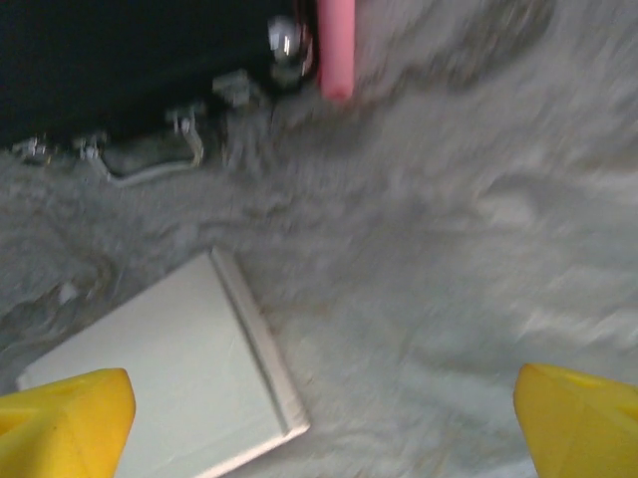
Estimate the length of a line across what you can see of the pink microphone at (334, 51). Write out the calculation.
Actual size ~ 2.3 cm
Opposite edges: (320, 51), (354, 51)
Size in the image = 354 - 320 = 34 px
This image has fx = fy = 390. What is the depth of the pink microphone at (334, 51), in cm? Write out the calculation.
Depth = focal length * actual size / size in the image = 390 * 2.3 / 34 = 26.4 cm
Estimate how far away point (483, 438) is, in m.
0.225
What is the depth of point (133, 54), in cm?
26.6
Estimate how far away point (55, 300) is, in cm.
34.9
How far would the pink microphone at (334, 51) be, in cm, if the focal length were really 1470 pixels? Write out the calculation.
Depth = focal length * actual size / size in the image = 1470 * 2.3 / 34 = 99.4 cm
